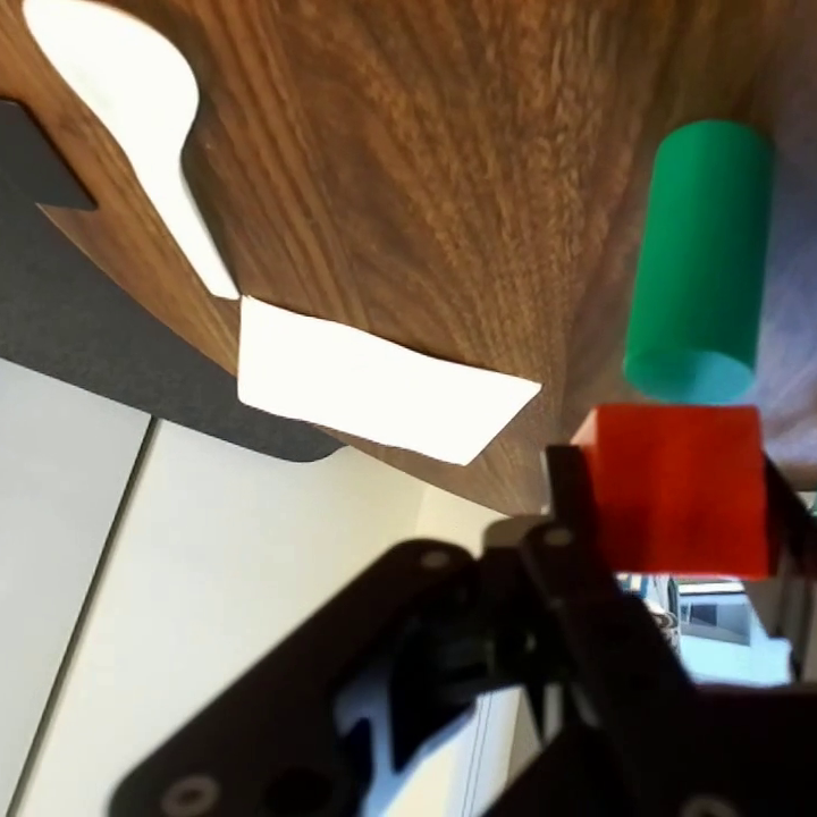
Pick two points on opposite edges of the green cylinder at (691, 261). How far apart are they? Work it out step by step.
True size ≈ 2.7 cm
Endpoints: (638, 256), (763, 269)
Size in pixels = √((763 - 638)² + (269 - 256)²) = 126 px
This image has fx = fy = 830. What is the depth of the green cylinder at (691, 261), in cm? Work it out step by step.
Depth = focal length × true size / size in pixels = 830 × 2.7 / 126 = 17.8 cm
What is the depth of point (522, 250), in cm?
25.8
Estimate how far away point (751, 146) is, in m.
0.192
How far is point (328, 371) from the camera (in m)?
0.372
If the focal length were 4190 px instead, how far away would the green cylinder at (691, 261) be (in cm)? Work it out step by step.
Depth = focal length × true size / size in pixels = 4190 × 2.7 / 126 = 89.8 cm
